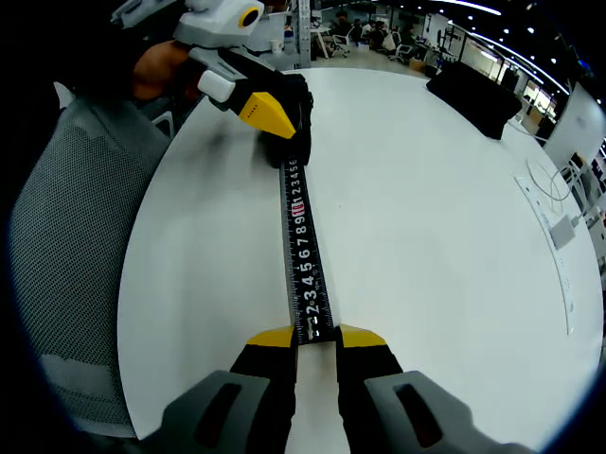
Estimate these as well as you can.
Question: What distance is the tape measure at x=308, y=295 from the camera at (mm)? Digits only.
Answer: 123

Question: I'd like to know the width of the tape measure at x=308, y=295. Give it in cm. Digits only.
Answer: 2.3

